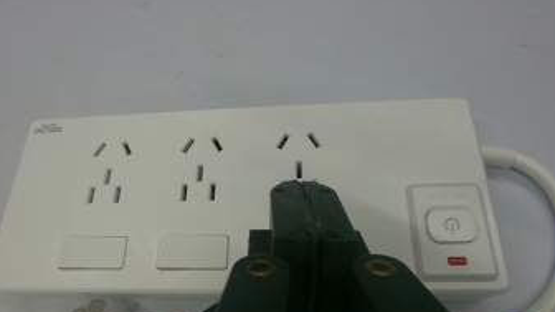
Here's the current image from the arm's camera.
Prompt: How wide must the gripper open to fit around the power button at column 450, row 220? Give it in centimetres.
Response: 1.8 centimetres

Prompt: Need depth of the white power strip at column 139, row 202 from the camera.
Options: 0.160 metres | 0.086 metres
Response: 0.160 metres

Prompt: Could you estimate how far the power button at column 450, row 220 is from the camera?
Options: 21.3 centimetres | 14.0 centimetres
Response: 14.0 centimetres

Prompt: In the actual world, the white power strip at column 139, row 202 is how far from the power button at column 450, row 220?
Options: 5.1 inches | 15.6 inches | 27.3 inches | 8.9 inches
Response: 5.1 inches

